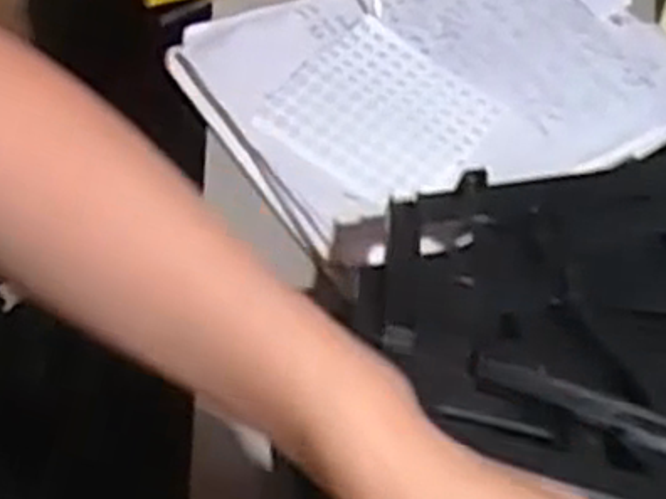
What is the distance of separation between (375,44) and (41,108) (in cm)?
39.1

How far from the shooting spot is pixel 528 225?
629mm

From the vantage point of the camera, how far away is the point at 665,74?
0.777 metres

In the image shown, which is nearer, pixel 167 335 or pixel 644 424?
pixel 167 335

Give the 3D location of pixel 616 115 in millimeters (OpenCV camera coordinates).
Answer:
(188, -90, 761)

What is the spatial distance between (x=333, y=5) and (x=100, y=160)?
1.330 ft

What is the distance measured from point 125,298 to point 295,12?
0.406 metres

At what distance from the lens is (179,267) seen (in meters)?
0.416

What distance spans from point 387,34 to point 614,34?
166 millimetres

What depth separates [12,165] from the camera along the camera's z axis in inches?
16.22

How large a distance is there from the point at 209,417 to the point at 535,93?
323 mm

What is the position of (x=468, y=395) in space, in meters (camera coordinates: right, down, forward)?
(0.064, 0.069, 0.558)

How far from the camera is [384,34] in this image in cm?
77.9

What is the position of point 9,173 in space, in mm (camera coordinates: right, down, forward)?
(-118, -28, 412)

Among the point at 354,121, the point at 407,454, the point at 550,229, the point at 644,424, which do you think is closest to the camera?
the point at 407,454

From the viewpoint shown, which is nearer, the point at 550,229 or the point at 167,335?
the point at 167,335

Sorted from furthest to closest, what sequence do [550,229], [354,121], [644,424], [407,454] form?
1. [354,121]
2. [550,229]
3. [644,424]
4. [407,454]

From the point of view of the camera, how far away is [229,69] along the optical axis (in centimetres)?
73.2

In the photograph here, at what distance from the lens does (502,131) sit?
29.33 inches

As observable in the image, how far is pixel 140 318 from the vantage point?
1.391ft

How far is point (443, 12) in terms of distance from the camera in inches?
31.74

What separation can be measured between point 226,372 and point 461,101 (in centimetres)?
38.1
